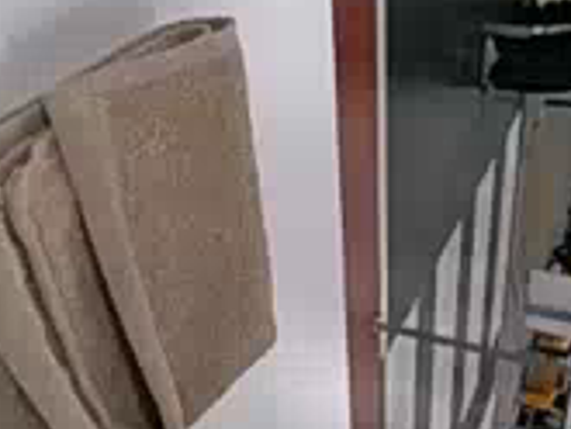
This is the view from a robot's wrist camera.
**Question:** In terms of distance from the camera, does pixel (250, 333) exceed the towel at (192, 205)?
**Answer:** Yes

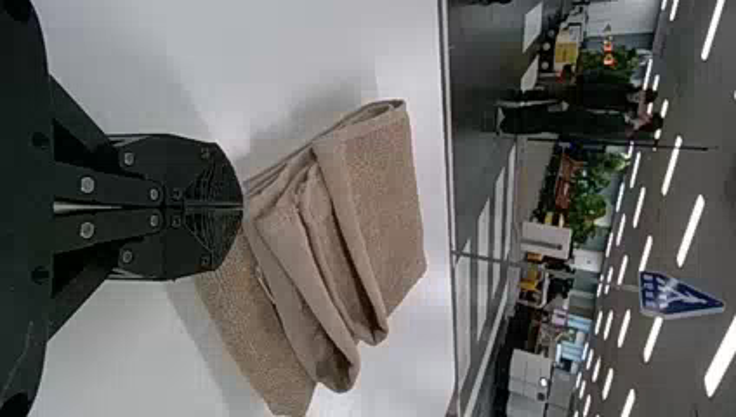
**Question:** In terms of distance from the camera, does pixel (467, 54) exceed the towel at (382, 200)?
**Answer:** Yes

